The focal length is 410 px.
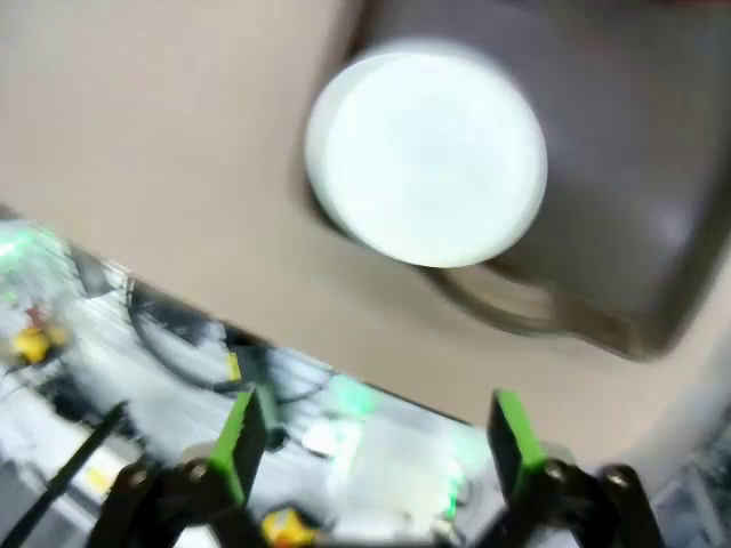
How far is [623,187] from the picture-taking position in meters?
0.240

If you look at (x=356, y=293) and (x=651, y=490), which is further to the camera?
(x=651, y=490)

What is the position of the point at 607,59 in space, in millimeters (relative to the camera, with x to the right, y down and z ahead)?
(152, -144, 209)

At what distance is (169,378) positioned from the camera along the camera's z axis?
23.94 inches

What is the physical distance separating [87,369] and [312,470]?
473 millimetres

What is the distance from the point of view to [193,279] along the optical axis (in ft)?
1.101

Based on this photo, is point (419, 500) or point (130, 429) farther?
point (130, 429)

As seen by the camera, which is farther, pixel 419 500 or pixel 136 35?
pixel 419 500

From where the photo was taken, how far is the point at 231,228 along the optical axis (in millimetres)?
308

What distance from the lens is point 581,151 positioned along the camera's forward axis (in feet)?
0.777

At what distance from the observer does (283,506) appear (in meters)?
0.674

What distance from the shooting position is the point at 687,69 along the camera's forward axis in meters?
0.196

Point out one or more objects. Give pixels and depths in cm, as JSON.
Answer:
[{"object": "blurred bowl", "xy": [427, 153], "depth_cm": 17.5}]

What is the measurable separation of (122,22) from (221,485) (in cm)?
34.9

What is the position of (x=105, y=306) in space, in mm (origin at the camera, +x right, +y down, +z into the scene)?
(-426, 37, 571)

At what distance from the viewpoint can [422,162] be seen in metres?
0.177

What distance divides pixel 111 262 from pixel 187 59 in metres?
0.207

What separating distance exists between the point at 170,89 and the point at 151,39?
0.159 ft
